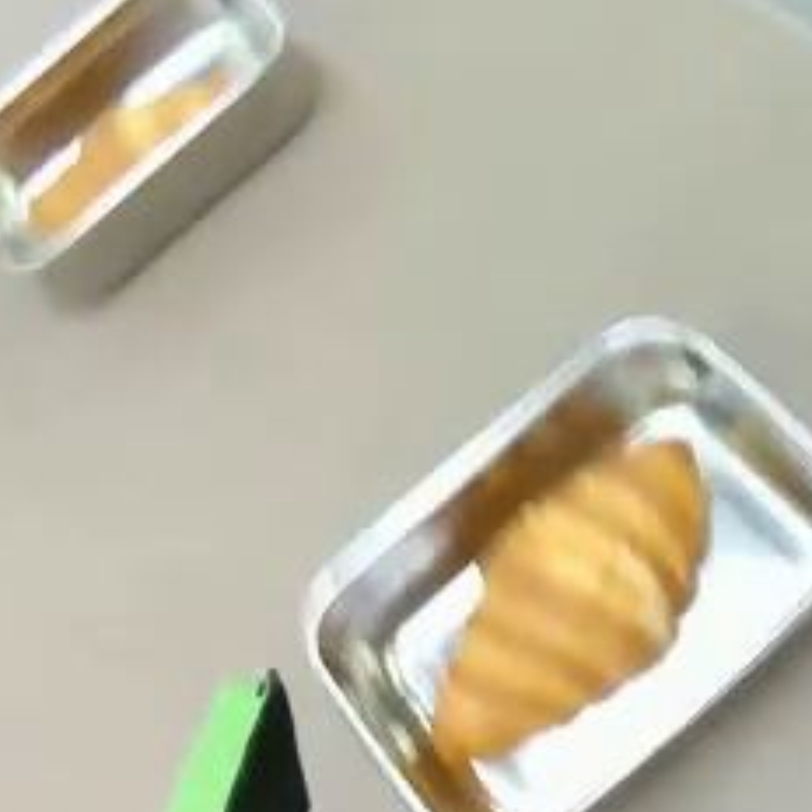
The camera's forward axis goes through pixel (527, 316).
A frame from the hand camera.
Operator: position of the croissant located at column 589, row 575 wrt camera, x right, y down, z forward, units inches?
Robot: 0.9, 3.5, 17.0
